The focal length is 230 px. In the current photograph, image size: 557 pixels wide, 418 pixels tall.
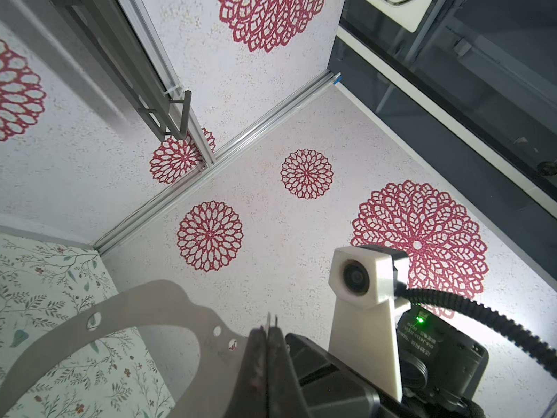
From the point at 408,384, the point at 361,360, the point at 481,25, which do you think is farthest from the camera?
the point at 481,25

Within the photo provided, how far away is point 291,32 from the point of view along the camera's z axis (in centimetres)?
60.2

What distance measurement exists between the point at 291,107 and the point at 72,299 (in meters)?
0.777

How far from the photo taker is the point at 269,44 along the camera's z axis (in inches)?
22.85

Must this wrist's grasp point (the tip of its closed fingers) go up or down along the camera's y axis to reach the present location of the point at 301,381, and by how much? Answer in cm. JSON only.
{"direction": "down", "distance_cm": 4.0}

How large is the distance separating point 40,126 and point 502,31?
2310 mm

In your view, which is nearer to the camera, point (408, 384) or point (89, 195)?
point (408, 384)

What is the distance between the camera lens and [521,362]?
63.0cm

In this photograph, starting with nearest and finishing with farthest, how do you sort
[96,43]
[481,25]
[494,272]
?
[96,43]
[494,272]
[481,25]

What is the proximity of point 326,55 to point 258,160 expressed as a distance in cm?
39.9

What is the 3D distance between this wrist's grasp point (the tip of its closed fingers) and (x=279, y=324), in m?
0.613

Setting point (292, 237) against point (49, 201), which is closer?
point (49, 201)

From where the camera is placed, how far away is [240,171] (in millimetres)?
780

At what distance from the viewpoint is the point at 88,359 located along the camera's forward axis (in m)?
0.409

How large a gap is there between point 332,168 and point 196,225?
0.471m

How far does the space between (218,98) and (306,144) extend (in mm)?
330

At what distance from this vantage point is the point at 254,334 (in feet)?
0.287

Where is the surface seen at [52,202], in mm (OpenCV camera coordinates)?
(-502, -14, 490)

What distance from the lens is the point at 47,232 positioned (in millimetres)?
525

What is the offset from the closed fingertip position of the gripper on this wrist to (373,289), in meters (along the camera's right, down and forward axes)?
(0.063, -0.004, 0.052)

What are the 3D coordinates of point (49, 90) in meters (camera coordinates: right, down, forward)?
(-0.364, -0.178, 0.348)

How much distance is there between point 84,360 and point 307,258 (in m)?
0.539

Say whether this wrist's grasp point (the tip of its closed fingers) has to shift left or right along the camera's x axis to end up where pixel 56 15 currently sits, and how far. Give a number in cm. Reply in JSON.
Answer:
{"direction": "left", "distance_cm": 29.4}

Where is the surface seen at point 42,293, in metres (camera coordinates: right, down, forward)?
(-0.434, 0.145, 0.405)

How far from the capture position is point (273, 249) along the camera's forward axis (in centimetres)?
71.0

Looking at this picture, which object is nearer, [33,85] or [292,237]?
[33,85]

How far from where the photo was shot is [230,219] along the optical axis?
735mm
